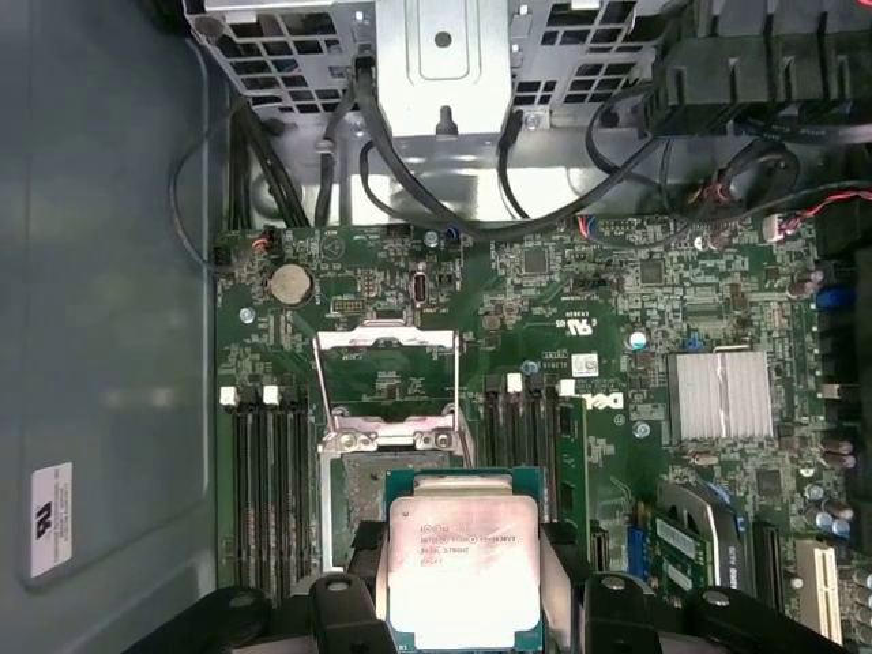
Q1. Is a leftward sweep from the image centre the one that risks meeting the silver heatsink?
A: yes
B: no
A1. B: no

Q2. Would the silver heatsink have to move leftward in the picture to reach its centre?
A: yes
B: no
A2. A: yes

